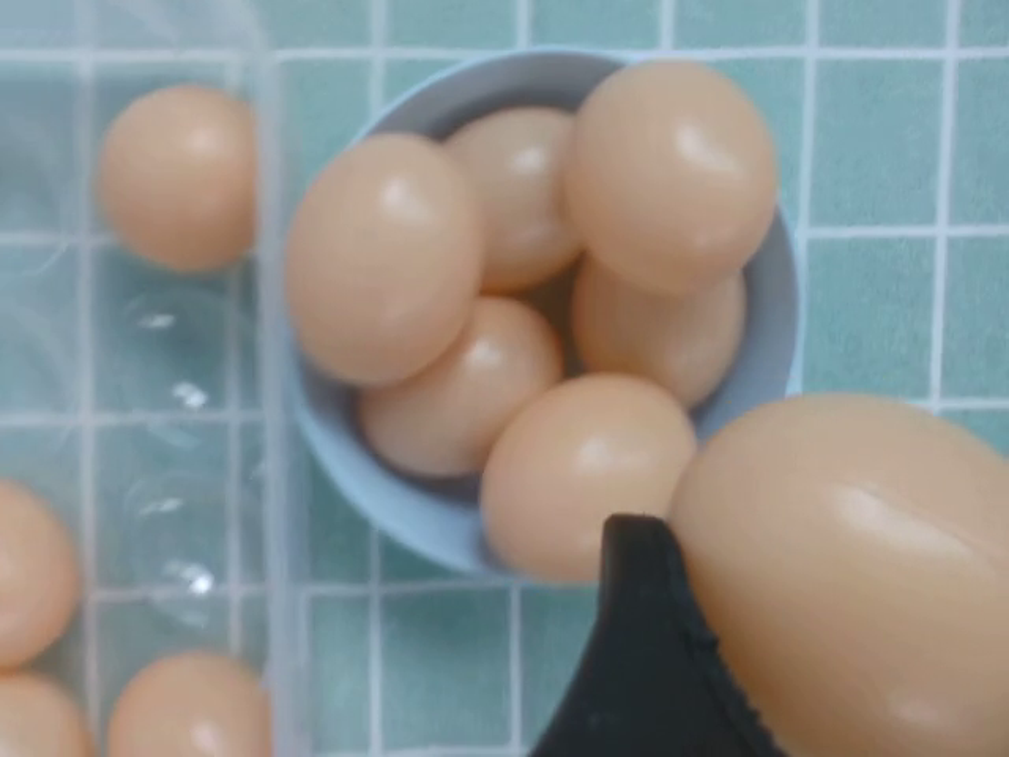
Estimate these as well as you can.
Which way along the image's horizontal axis does the large tan egg at pixel (x=387, y=232) need to go to meet the tan-orange egg at pixel (x=601, y=448)? Reply with left or right.

Right

Which direction in the image, down or up, should the large tan egg at pixel (x=387, y=232) be moved toward the tan-orange egg at pixel (x=601, y=448)?

Down

Quick check: is the large tan egg at pixel (x=387, y=232) less than 0.09 m wide?

Yep

